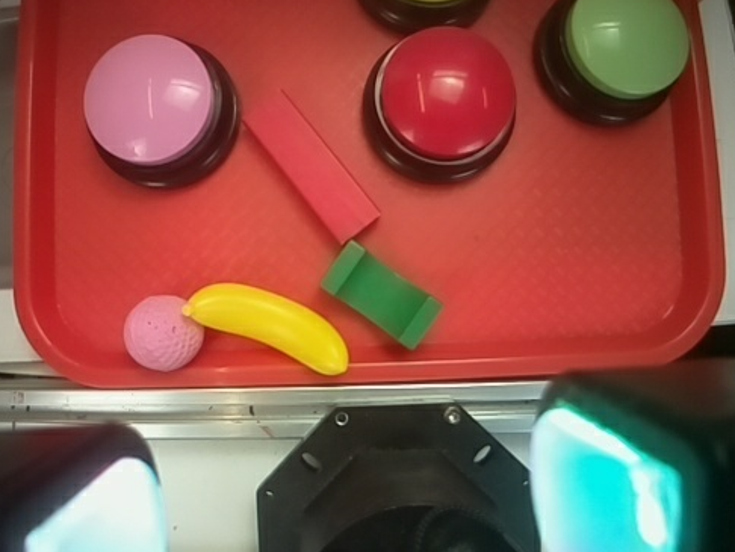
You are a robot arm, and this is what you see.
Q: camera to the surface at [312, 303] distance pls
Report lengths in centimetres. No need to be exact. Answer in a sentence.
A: Measured from the camera, the surface at [312, 303] is 28 cm away.
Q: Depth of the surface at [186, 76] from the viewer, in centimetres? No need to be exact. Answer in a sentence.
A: Measured from the camera, the surface at [186, 76] is 25 cm away.
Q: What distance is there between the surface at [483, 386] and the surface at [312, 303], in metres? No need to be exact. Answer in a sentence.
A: The segment joining the surface at [483, 386] and the surface at [312, 303] has a length of 0.11 m.
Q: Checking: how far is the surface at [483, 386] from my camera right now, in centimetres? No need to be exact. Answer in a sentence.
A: The camera sees the surface at [483, 386] at a depth of 28 cm.
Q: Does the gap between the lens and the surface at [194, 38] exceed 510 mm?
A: No.
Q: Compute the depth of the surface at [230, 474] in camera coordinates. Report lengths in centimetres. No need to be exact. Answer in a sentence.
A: The surface at [230, 474] has a depth from the camera of 28 cm.
